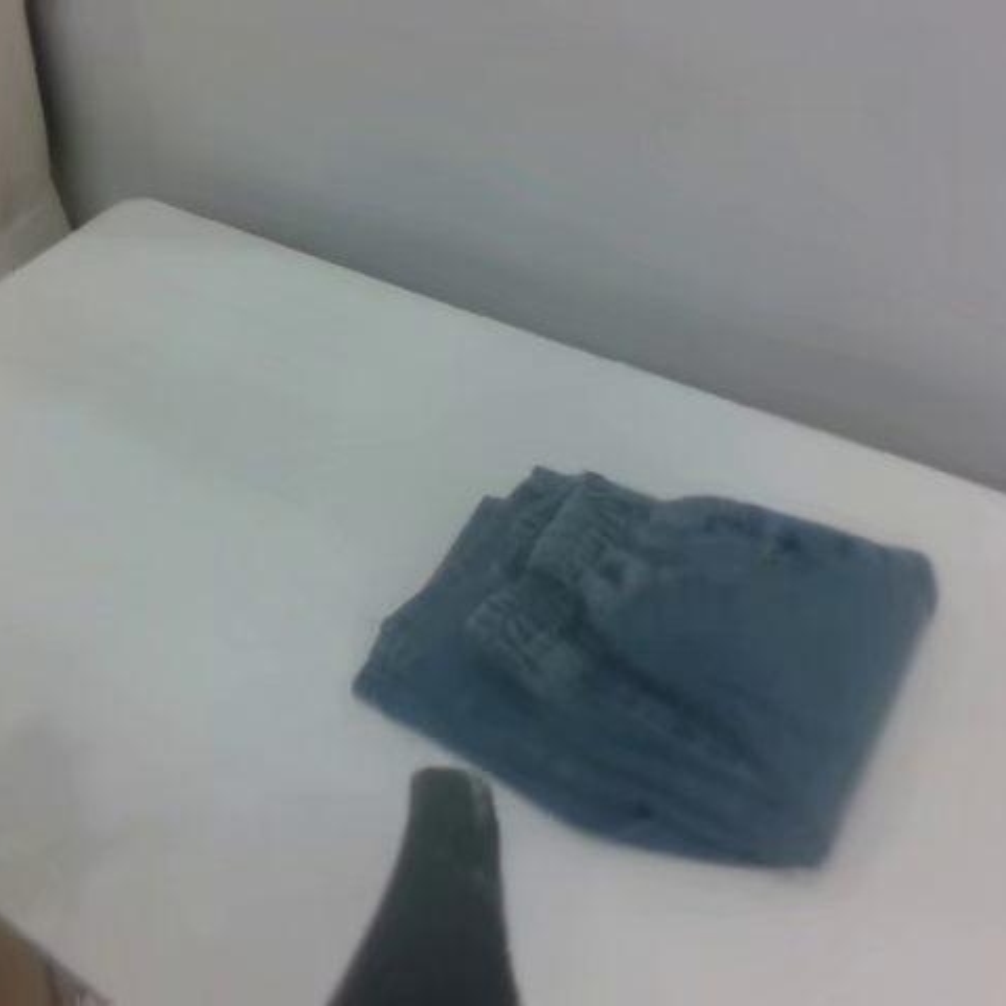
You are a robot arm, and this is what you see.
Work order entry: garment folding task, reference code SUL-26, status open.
Q1. Find the distance between the pants at (663, 663) and the camera.
A1. approximately 26.7 inches

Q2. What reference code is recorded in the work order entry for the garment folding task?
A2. The recorded reference code is SUL-26.

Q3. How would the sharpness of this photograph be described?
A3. Soft and somewhat blurry.

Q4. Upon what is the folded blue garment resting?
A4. On a white tabletop.

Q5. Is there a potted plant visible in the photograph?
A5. No, there is no potted plant visible in the photograph.

